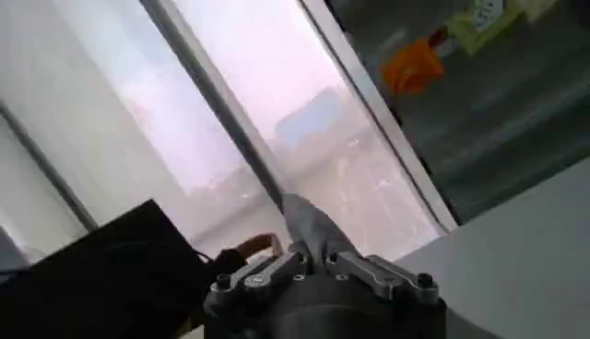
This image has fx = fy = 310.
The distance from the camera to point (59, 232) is 207 cm.
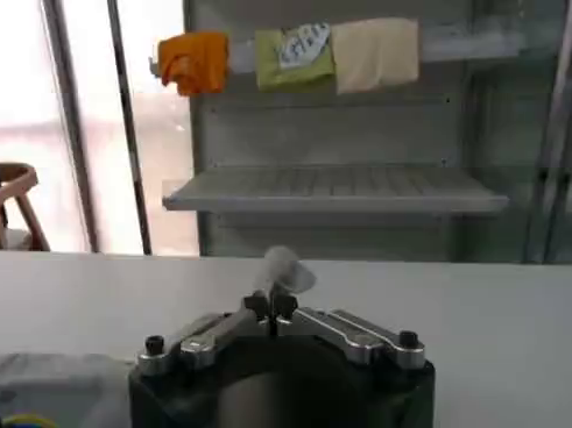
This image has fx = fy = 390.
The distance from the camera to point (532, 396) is 28 cm.
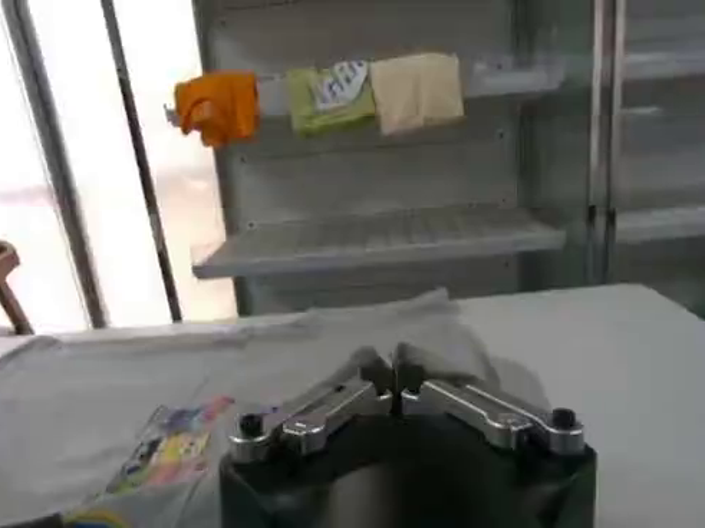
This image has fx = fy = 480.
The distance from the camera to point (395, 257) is 114 cm.
